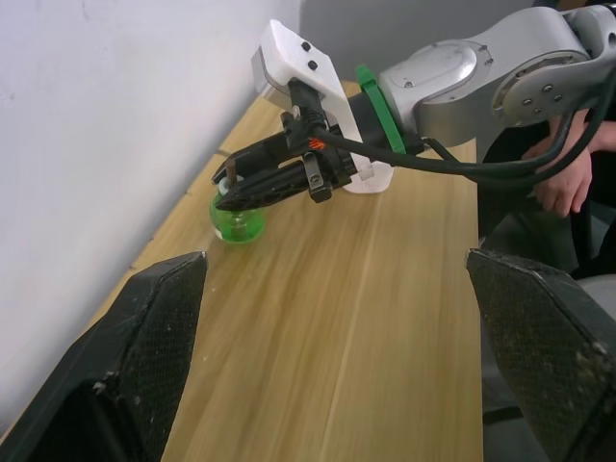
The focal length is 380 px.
How far is the spot at (426, 438) from where the picture was taken?
Options: 8.9 inches | 36.1 inches | 72.6 inches | 17.9 inches
8.9 inches
Depth estimate for the spot at (350, 269), please.
Options: 3.9 inches | 12.2 inches | 2.2 inches | 6.9 inches
12.2 inches
distance camera the spot at (439, 364)
Options: 19.8 inches | 5.2 inches | 10.1 inches | 38.5 inches
10.1 inches
How far is the spot at (426, 438) away from the spot at (505, 76)?
Options: 8.4 inches | 17.8 inches | 37.7 inches
8.4 inches
Give an estimate of the distance between the spot at (350, 269) and the spot at (292, 419).
Options: 4.8 inches | 2.9 inches
4.8 inches
What's the depth of the spot at (372, 192) in this frame?
Options: 7.3 inches | 14.6 inches
14.6 inches
In terms of depth, which comes first from the camera: the spot at (505, 76) or the spot at (126, 222)?
Options: the spot at (126, 222) | the spot at (505, 76)
the spot at (505, 76)
